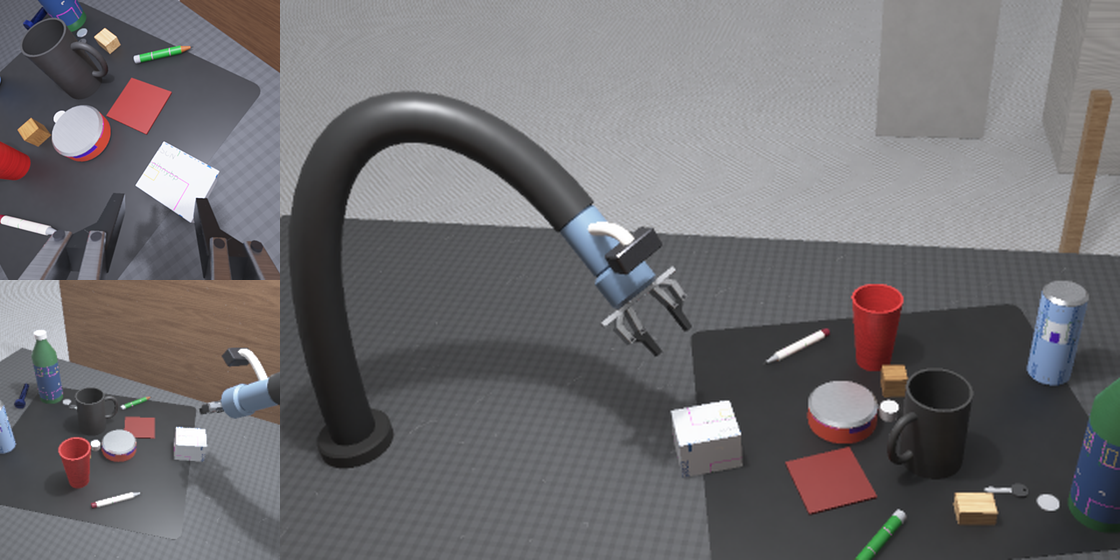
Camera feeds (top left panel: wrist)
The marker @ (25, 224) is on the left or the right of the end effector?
left
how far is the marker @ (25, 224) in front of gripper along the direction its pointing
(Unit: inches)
5.0 inches
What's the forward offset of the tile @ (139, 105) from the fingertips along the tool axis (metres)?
0.236 metres
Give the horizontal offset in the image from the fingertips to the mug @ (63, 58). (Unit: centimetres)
left by 14.5 centimetres
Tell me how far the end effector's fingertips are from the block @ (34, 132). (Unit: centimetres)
29.9 centimetres
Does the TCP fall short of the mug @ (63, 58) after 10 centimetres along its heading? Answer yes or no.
yes
